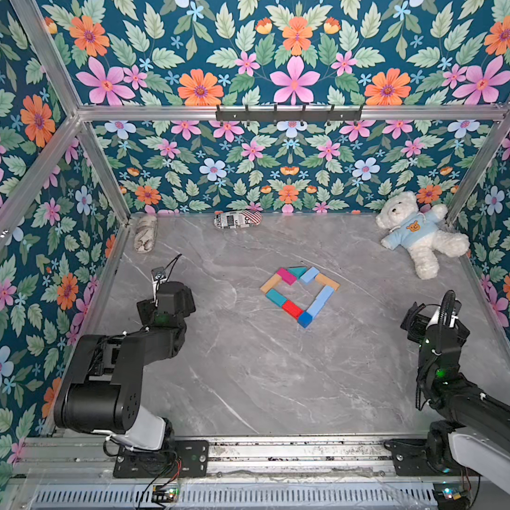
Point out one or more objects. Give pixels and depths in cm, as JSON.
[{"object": "teal rectangular block", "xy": [274, 295], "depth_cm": 101.7}, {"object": "magenta rectangular block", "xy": [287, 276], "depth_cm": 105.0}, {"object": "white teddy bear blue shirt", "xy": [413, 227], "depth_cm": 107.1}]
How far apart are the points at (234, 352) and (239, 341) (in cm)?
3.1
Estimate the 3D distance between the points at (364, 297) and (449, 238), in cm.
30.4
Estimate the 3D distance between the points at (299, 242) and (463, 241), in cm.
48.7
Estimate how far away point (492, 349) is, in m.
0.91
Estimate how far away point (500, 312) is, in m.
1.01
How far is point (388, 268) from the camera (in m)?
1.08
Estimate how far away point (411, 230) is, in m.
1.07
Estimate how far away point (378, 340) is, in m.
0.93
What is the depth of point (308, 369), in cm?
88.2
